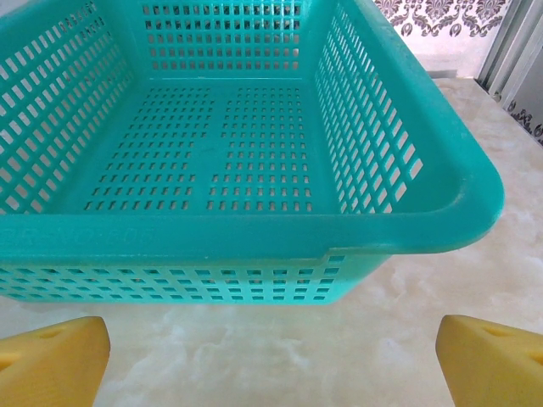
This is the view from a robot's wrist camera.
Question: Does the point at (201, 100) appear deeper in the image than the point at (430, 358)?
Answer: Yes.

Question: Is the point at (474, 117) located more distant from the camera compared to the point at (412, 225)?
Answer: Yes.

Question: Please report the distance between the lens and the point at (457, 141). I need it in meters. No need to be exact.
Answer: 0.13 metres.

Question: I want to know how far the point at (480, 349) is from the camera. I need it in meters. No need to be exact.
Answer: 0.08 metres.

Question: How far back from the lens is the point at (135, 49)? I need it in meters. No need to be exact.
Answer: 0.36 metres.

